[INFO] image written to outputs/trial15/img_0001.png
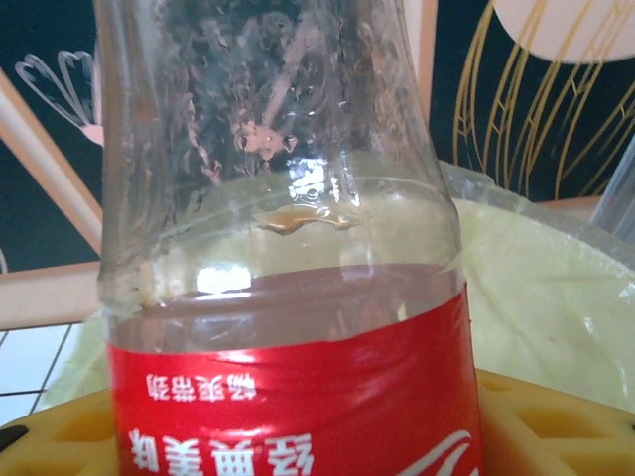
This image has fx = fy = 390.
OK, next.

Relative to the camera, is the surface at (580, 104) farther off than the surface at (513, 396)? yes
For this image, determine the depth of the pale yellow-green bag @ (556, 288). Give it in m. Looks like 0.200m.
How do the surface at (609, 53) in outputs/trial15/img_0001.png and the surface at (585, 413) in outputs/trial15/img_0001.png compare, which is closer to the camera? the surface at (585, 413) in outputs/trial15/img_0001.png
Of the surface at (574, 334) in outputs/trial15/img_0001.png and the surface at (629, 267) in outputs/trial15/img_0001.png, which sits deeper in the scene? The surface at (574, 334) in outputs/trial15/img_0001.png, by depth.
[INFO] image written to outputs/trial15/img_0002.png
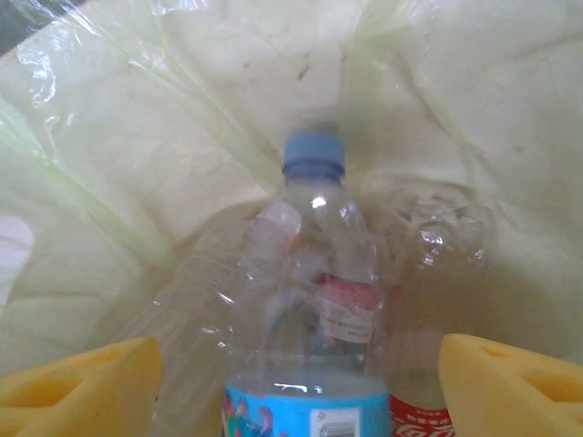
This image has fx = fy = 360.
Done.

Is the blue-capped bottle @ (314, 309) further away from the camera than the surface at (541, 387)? yes
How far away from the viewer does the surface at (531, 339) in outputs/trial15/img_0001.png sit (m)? Somewhere near 0.233m.
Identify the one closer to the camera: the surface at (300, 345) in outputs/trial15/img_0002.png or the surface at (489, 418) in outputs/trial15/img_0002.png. The surface at (489, 418) in outputs/trial15/img_0002.png is closest.
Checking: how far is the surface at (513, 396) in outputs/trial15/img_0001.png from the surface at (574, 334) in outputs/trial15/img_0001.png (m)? Roughly 0.166m in a straight line.
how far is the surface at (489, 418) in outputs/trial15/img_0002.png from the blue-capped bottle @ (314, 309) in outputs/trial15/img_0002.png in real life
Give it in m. It comes to 0.053m.
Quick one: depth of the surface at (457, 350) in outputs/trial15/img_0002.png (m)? I'd say 0.082m.
